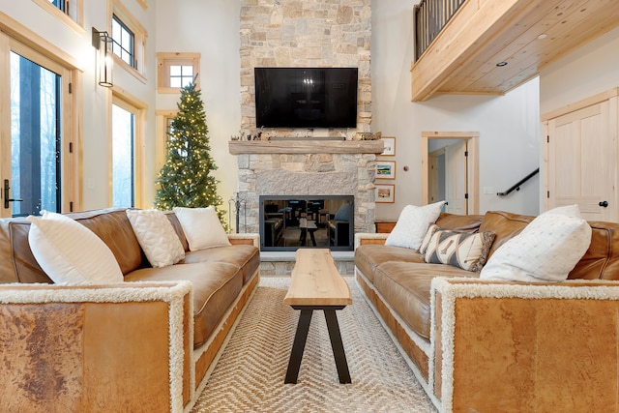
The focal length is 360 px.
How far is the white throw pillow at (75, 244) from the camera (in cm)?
143.1
